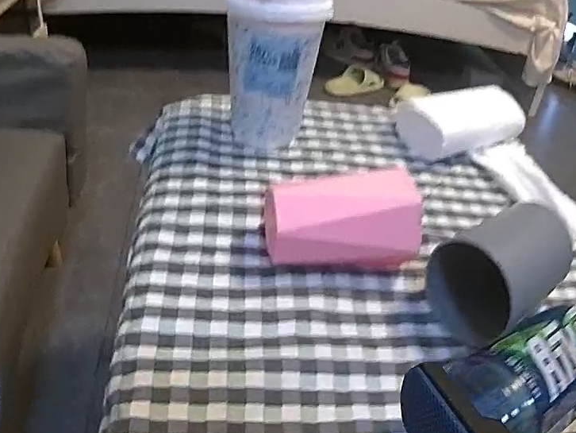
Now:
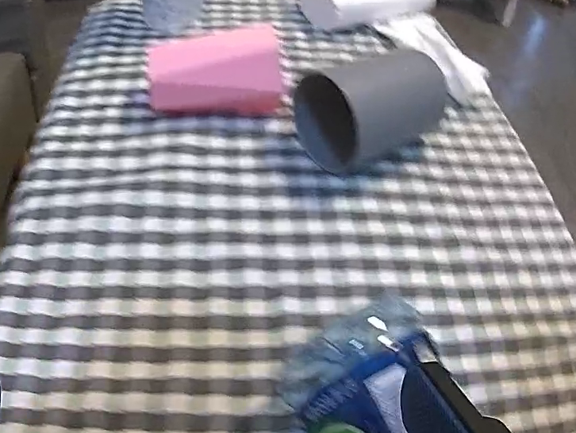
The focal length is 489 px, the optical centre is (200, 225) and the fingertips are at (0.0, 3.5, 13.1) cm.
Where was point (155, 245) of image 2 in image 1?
out of view
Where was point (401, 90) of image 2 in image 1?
[540, 257]
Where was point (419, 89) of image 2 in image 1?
[554, 253]
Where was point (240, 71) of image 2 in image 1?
[377, 228]
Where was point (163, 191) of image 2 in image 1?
[299, 371]
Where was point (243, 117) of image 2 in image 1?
[368, 274]
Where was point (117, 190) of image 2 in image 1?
[246, 368]
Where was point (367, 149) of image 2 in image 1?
[510, 327]
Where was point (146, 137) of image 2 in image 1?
[267, 295]
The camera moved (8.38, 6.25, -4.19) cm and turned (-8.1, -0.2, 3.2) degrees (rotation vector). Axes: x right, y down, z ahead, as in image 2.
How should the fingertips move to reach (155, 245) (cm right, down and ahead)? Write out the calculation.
Match in image 1: out of view, so can't triangulate
Depth by eye ≈ 28.9 cm
Right of the camera = (x - centre x) × depth / focal length = (155 - 200) × 28.9 / 489 = -2.7 cm
Down from the camera = (y - centre y) × depth / focal length = (245 - 225) × 28.9 / 489 = 1.2 cm
From the fingertips = (right, down, depth) - fingertips = (-2.7, 1.2, 28.9) - (0.0, 3.5, 13.1) = (-2.7, -2.3, 15.8) cm
Is that point where the fingertips would close? no
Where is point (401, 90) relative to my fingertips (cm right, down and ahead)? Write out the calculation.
Match in image 1: (540, 257)
Lens distortion: too large to triangulate
Depth by eye ≈ 29.3 cm
Right of the camera ≈ 13.2 cm
Down from the camera ≈ -8.8 cm
From the fingertips = (right, down, depth) - fingertips = (13.2, -8.8, 29.3) - (0.0, 3.5, 13.1) = (13.2, -12.3, 16.2) cm
Is that point where the fingertips would close? no
